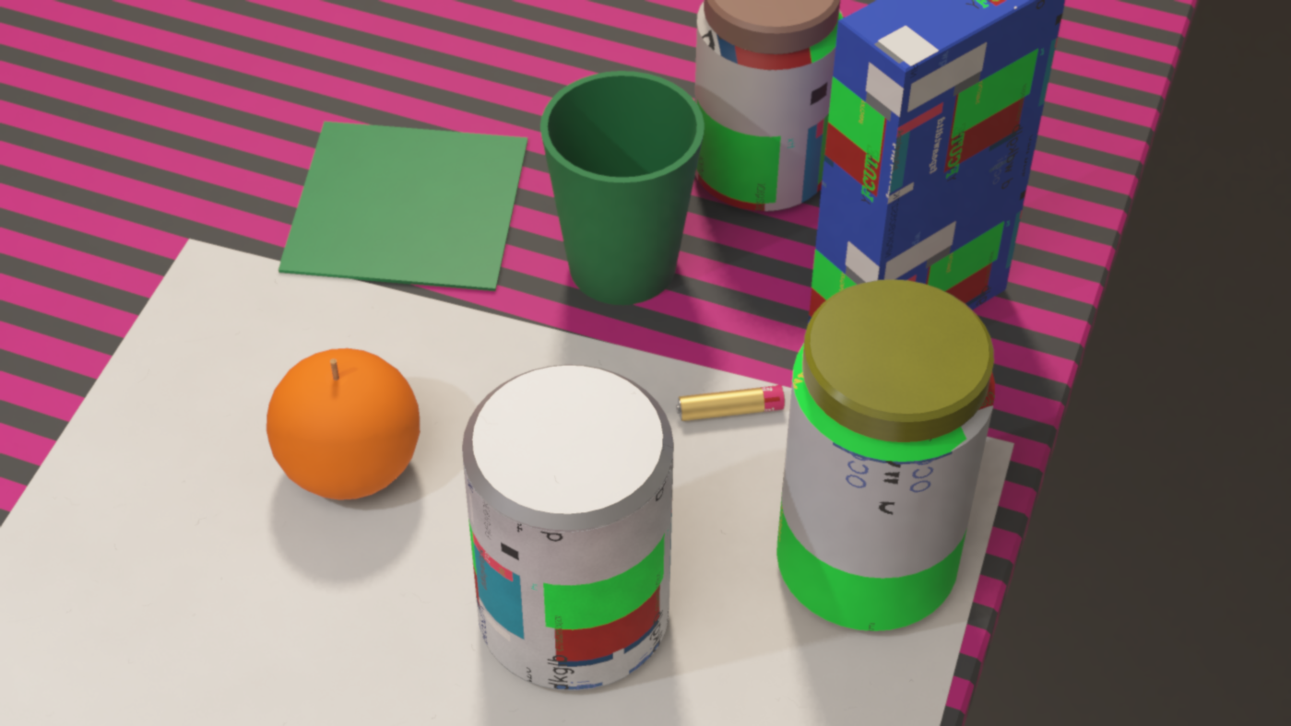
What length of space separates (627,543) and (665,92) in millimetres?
243

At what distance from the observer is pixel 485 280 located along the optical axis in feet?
2.99

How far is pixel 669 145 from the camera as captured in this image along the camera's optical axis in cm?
89.1

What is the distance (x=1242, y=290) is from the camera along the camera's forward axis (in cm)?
219.7

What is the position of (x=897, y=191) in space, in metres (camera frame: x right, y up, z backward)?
(0.098, 0.067, -0.798)

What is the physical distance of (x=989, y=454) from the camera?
2.797 feet

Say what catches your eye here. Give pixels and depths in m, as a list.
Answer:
- jar (883, 452): 0.709 m
- can (570, 524): 0.695 m

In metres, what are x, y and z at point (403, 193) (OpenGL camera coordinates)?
(-0.111, 0.078, -0.948)

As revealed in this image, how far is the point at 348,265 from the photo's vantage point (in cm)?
91.7

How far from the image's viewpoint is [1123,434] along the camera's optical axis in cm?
206.7

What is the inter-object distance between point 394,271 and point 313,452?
0.14 meters

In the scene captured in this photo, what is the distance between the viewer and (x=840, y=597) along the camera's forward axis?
77.6 cm

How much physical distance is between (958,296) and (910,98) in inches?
5.84

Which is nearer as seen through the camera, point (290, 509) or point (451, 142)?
point (290, 509)

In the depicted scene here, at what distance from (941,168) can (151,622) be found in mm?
355

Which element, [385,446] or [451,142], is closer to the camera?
[385,446]

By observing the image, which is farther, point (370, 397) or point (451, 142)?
point (451, 142)

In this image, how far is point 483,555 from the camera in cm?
73.3
